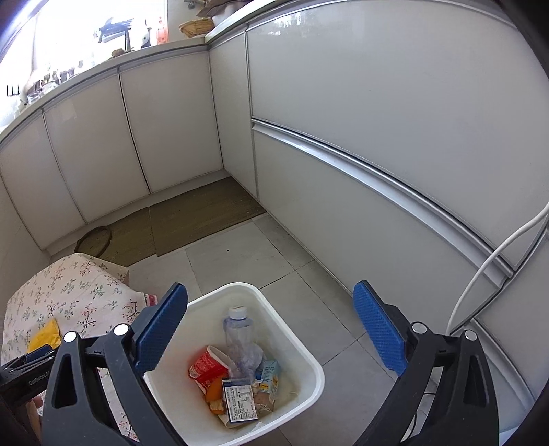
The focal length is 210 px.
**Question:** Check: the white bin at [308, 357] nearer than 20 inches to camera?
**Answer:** yes

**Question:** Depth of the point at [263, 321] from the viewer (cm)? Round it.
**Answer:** 34 centimeters

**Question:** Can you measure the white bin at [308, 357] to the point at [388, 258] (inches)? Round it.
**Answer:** 9 inches

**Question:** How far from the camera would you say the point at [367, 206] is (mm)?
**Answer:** 348 millimeters

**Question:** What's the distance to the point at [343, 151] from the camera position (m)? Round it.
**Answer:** 0.35 meters

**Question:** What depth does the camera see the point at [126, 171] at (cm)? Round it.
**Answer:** 78 centimeters

